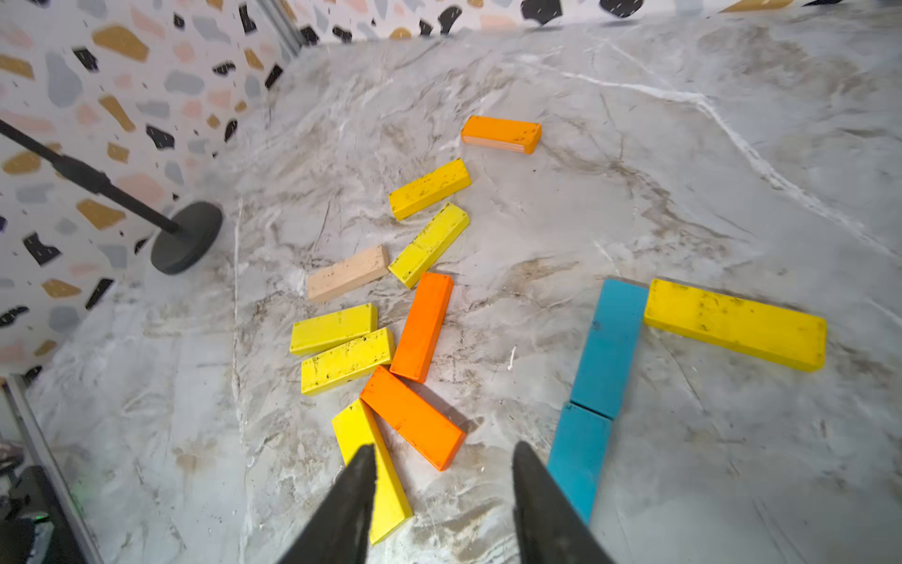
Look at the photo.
the yellow block at column 735, row 325 forward separation from fingertips along the gripper's pointing direction = 105 millimetres.
the yellow block at column 735, row 325 left-right relation to gripper = Right.
tool tip to the plain beige block at column 348, row 271 = 259 millimetres.
